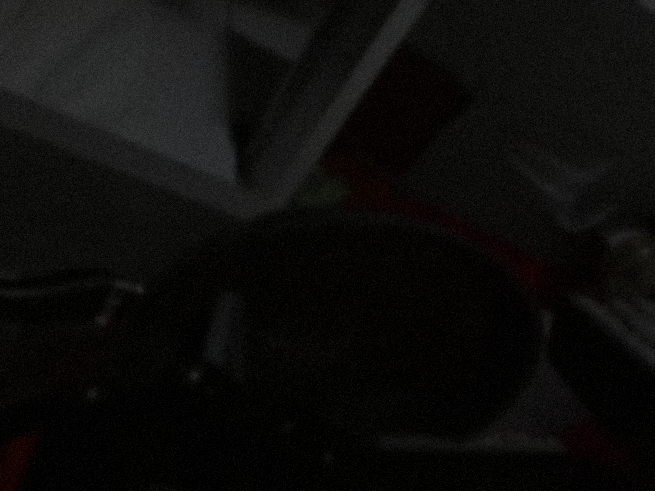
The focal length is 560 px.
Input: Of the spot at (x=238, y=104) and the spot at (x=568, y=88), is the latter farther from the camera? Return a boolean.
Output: False
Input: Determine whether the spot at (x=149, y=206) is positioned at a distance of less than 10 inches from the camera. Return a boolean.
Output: False
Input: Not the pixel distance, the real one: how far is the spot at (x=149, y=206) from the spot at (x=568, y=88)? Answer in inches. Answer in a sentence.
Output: The vector from the spot at (x=149, y=206) to the spot at (x=568, y=88) has a length of 16.1 inches.
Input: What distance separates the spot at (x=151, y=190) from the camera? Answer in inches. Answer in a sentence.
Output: Measured from the camera, the spot at (x=151, y=190) is 13.7 inches away.
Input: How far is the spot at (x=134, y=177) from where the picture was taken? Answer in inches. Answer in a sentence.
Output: The distance from the camera to the spot at (x=134, y=177) is 13.4 inches.
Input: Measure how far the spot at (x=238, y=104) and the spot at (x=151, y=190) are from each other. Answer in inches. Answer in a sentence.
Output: The estimated distance from the spot at (x=151, y=190) to the spot at (x=238, y=104) is 12.8 inches.
